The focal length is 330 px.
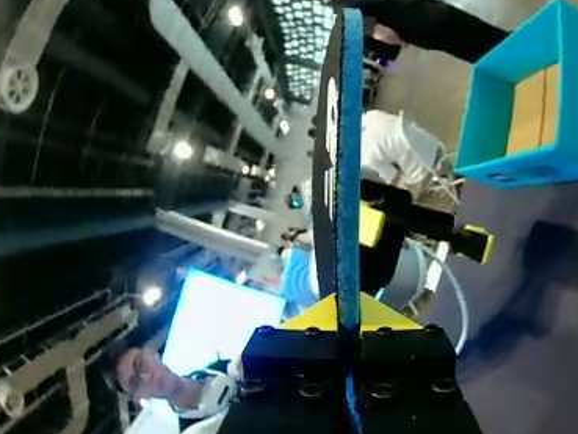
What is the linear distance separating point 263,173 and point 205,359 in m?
5.919

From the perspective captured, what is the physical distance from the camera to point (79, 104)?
4037mm

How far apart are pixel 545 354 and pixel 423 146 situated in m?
2.000

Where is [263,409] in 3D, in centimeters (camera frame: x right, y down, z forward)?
(-0.8, 4.9, 7.3)

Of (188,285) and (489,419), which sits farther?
(188,285)

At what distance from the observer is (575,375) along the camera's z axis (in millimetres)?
314

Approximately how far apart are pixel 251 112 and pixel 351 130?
7664 mm

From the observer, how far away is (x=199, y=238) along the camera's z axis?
6.574 metres

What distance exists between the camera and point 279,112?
7.175 m

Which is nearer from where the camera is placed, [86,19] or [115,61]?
[86,19]

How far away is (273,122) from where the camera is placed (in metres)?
7.296

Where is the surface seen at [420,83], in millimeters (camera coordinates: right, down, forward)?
(1926, -1976, 4337)

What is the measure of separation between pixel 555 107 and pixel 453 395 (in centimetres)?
71.2

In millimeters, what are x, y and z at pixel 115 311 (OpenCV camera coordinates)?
(-3747, 2059, 6142)

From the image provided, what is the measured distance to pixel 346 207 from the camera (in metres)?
0.091

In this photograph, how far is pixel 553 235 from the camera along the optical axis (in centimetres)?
46.1

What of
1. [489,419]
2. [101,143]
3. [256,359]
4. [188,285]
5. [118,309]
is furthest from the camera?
[118,309]

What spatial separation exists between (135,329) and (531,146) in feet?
24.205

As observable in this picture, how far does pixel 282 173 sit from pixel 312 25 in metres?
3.397

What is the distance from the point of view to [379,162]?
222.6 cm

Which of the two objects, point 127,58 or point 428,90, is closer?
point 428,90

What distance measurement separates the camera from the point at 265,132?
7.354 meters

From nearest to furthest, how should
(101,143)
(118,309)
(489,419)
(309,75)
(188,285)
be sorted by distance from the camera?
(489,419) → (188,285) → (101,143) → (118,309) → (309,75)
